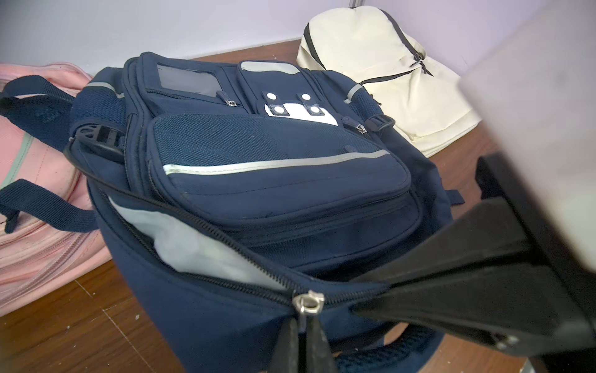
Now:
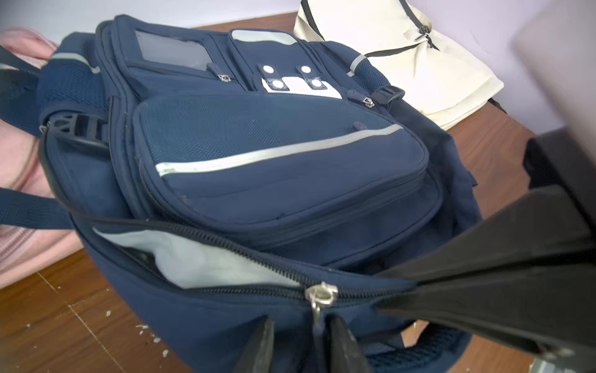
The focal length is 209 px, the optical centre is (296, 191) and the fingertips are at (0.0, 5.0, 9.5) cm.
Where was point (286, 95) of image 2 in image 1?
[286, 119]
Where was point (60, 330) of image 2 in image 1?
[96, 331]
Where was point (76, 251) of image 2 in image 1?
[108, 262]
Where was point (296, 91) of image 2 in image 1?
[296, 116]
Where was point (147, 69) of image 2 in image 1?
[164, 94]
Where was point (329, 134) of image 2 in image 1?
[322, 153]
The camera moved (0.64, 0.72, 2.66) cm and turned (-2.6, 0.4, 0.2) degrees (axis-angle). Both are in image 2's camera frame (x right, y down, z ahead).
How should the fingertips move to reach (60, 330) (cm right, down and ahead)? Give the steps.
In image 1: (96, 331)
Lens distortion: small
With the camera's turn undone = (96, 331) rotated by (2.6, -0.4, -0.2) degrees = (99, 319)
Disparity in x = 99 − 60 = 39 px
Pixels from centre = 99 − 296 = -197 px
Depth = (focal length × move right − pixels from centre × move ahead) ÷ disparity = (209 × 0.64 − (-197) × 2.66) ÷ 39 = (133.76 − (-524.02)) ÷ 39 = 657.78 ÷ 39 = 16.9 cm
Right of the camera ≈ -19.3 cm
Down from the camera ≈ 10.5 cm
Offset = (right, down, depth) − fingertips = (-19.3, 10.5, 16.9) − (0.0, 5.0, 9.5) = (-19.3, 5.5, 7.4) cm
Between the fingers? no
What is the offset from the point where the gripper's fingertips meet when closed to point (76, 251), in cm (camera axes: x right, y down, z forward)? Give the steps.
In image 1: (108, 262)
Lens distortion: small
With the camera's turn undone = (108, 262) rotated by (2.6, -0.4, -0.2) degrees = (108, 253)
Disparity in x = 108 − 76 = 32 px
Pixels from centre = 108 − 296 = -188 px
Depth = (focal length × move right − pixels from centre × move ahead) ÷ disparity = (209 × 0.64 − (-188) × 2.66) ÷ 32 = (133.76 − (-500.08)) ÷ 32 = 633.84 ÷ 32 = 19.8 cm
Right of the camera ≈ -21.0 cm
Down from the camera ≈ 5.3 cm
Offset = (right, down, depth) − fingertips = (-21.0, 5.3, 19.8) − (0.0, 5.0, 9.5) = (-21.0, 0.3, 10.3) cm
Between the fingers? no
